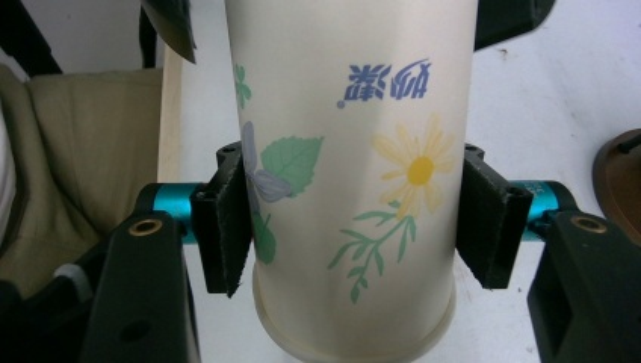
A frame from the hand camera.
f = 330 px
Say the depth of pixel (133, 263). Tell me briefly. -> In this image, the depth of pixel (133, 263) is roughly 60mm.
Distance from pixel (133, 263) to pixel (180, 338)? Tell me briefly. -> Pixel (180, 338) and pixel (133, 263) sit about 20mm from each other.
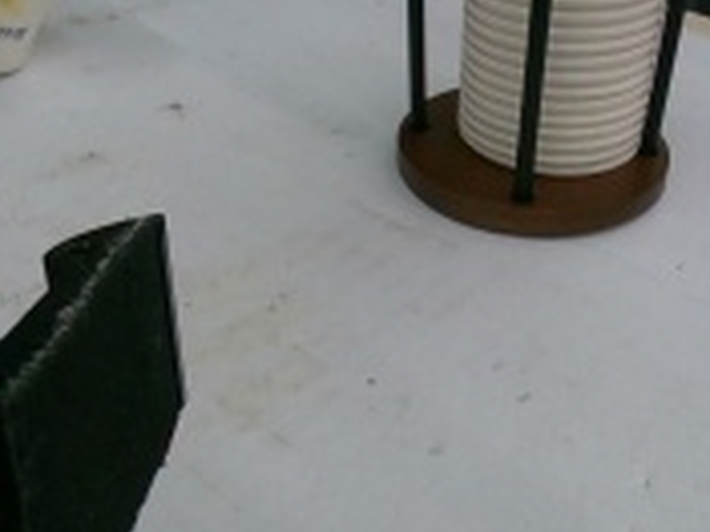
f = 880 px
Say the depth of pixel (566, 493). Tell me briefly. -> In this image, the depth of pixel (566, 493) is roughly 221mm.
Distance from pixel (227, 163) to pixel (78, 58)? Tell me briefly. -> Pixel (78, 58) and pixel (227, 163) sit about 130mm from each other.
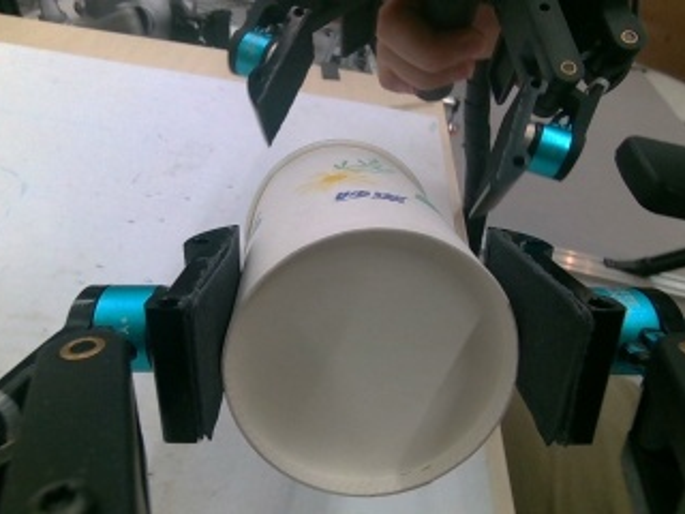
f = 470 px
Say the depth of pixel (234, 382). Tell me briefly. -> In this image, the depth of pixel (234, 382) is roughly 83mm.
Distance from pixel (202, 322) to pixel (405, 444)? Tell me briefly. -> Pixel (405, 444) and pixel (202, 322) sit about 44mm from each other.
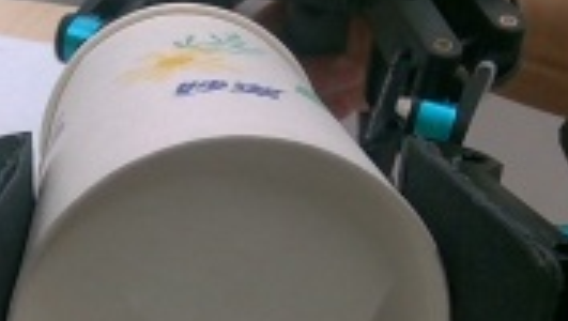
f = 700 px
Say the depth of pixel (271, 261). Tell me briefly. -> In this image, the depth of pixel (271, 261) is roughly 82mm.
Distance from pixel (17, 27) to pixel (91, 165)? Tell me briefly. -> Pixel (91, 165) and pixel (17, 27) sit about 484mm from each other.
